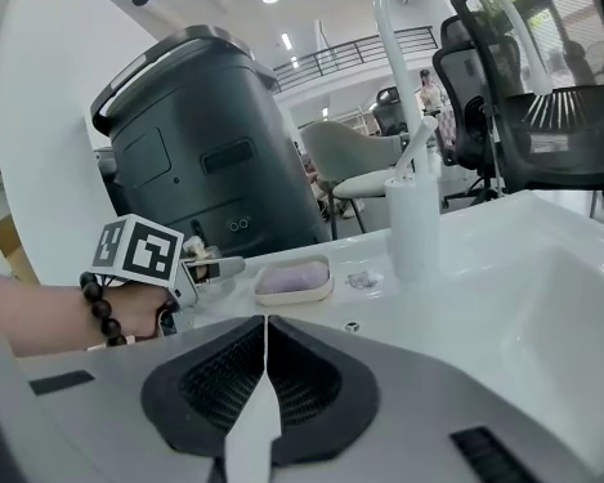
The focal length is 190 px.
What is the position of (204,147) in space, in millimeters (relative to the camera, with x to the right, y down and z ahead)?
(-213, -209, 368)

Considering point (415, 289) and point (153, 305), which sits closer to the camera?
point (153, 305)

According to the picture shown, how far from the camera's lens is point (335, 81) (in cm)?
408.0

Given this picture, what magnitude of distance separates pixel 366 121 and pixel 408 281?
5.800 meters

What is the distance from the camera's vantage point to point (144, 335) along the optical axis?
16.5 cm

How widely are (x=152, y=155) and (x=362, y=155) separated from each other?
28.38 inches

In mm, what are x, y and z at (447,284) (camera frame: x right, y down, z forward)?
(166, 50, 203)

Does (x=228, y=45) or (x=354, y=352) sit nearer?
(x=354, y=352)

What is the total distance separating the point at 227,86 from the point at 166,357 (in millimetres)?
488

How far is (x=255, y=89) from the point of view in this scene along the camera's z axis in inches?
14.49

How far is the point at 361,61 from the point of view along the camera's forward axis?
149.60 inches

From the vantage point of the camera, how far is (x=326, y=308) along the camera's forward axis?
8.94 inches

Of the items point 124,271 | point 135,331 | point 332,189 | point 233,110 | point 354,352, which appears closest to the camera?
point 354,352

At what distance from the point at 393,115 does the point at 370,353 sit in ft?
7.965

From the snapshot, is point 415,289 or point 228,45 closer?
point 415,289

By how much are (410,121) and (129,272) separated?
0.970 feet

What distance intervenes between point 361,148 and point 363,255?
1.941 ft

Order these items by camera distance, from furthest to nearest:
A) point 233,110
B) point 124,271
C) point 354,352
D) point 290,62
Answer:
point 290,62
point 233,110
point 124,271
point 354,352

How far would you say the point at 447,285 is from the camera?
201mm

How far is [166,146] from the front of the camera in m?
0.360

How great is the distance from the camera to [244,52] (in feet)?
1.092

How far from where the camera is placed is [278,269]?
0.881ft

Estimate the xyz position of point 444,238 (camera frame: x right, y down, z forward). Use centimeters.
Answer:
(20.5, -0.1, 25.7)
